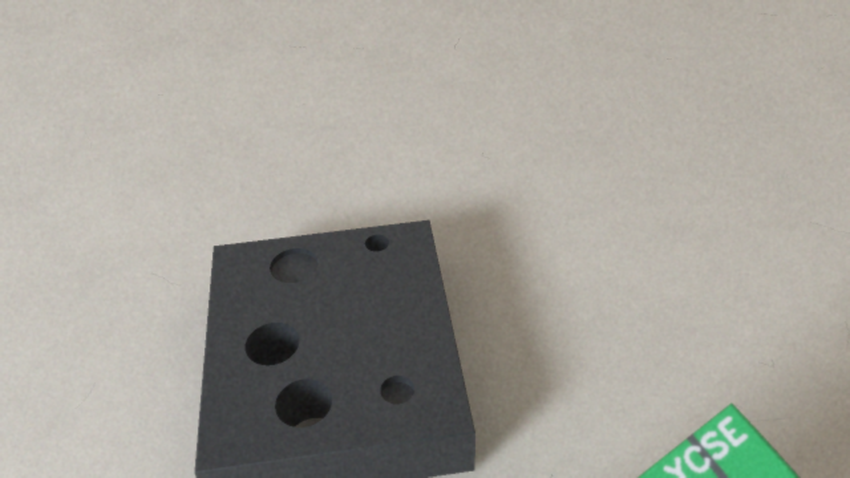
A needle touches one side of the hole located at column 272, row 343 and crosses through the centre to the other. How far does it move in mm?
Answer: ~20 millimeters
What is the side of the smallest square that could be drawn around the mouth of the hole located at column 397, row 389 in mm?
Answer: ~12 millimeters
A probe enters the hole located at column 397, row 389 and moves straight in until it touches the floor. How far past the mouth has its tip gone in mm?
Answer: ~4 millimeters
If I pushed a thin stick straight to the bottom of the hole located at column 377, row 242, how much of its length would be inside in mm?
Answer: ~8 millimeters
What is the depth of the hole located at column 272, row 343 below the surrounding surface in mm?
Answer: ~19 millimeters
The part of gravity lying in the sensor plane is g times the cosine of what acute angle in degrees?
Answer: ~44°
